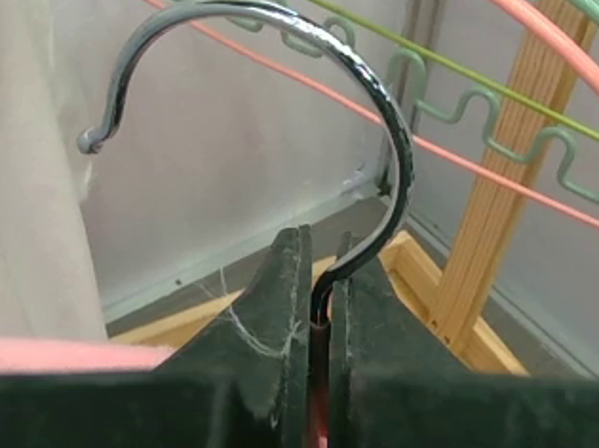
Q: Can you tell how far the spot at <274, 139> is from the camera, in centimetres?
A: roughly 80.8 cm
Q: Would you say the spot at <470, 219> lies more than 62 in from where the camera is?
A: no
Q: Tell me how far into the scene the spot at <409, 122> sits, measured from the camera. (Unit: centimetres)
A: roughly 89.5 cm
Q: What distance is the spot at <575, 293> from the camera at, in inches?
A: roughly 31.5 in
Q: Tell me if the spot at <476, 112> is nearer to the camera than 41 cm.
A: no
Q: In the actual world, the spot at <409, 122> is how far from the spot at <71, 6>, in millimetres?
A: roughly 455 mm
